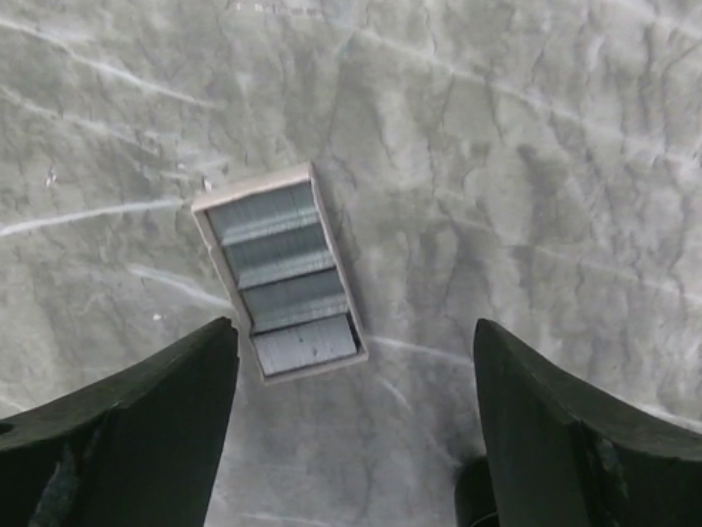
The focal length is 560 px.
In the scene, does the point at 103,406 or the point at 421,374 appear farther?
the point at 421,374

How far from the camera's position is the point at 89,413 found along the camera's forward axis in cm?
8.6

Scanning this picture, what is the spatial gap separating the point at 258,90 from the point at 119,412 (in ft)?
0.270

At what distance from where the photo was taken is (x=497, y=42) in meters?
0.133

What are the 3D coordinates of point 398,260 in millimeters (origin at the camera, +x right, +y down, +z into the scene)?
(13, -1, 155)

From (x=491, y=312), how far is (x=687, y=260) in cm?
5.8

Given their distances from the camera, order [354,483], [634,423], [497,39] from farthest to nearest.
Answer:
[354,483]
[497,39]
[634,423]

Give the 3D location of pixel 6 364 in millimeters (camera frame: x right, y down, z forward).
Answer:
(-100, 29, 165)

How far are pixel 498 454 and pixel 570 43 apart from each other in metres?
0.098

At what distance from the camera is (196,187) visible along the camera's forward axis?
14.6 centimetres

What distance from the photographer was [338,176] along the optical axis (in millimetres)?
145

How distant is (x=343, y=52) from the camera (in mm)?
133

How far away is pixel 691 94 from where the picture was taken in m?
0.139

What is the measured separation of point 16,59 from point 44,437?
0.326 ft

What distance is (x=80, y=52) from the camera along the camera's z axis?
13.2 cm

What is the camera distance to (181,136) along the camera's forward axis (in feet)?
0.461

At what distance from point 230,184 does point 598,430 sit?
105 mm

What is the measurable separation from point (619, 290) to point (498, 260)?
3.9 cm

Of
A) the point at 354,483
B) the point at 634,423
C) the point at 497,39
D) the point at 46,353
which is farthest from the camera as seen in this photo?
the point at 354,483

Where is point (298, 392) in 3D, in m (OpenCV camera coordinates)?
(-0.016, 0.039, 0.171)

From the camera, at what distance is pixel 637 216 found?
0.152 m

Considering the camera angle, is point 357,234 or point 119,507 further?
point 357,234

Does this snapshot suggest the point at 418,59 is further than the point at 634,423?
Yes
